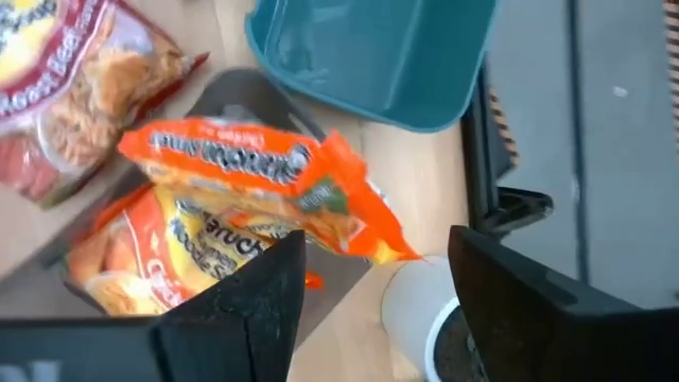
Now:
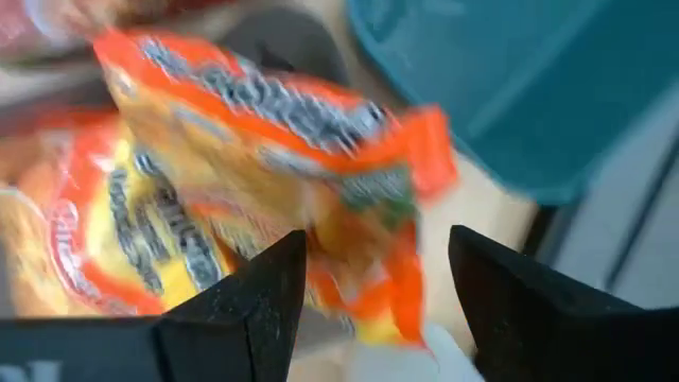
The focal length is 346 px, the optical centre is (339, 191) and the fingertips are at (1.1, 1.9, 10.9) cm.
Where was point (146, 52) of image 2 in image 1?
[155, 141]
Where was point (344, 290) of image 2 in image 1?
[341, 245]
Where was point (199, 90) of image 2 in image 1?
[201, 162]
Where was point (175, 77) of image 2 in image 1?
[182, 156]
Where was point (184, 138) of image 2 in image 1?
[202, 191]
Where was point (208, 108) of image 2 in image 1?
[209, 173]
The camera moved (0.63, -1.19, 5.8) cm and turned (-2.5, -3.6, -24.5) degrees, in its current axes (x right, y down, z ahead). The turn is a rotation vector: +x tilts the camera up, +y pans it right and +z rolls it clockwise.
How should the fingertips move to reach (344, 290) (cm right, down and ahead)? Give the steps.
Same point in image 1: (341, 245)
Lens distortion: small
With the camera's turn undone = (341, 245) rotated by (2.5, 3.6, 24.5) degrees = (343, 231)
Disparity in y = 231 − 290 = -59 px
Pixels from centre = 231 − 191 = 40 px
Depth = (focal length × move down − pixels from centre × move ahead) ÷ disparity = (346 × (-1.19) − 40 × 5.8) ÷ (-59) = (-411.74 − 232) ÷ (-59) = -643.74 ÷ (-59) = 10.9 cm
Right of the camera = (x − centre x) × depth ÷ focal length = (344 − 339) × 10.9 ÷ 346 = 0.2 cm
Down from the camera = (y − centre y) × depth ÷ focal length = (290 − 191) × 10.9 ÷ 346 = 3.1 cm
From the fingertips = (right, down, depth) − fingertips = (0.2, 3.1, 10.9) − (1.1, 1.9, 10.9) = (-0.9, 1.2, 0.0) cm
Between the fingers? maybe
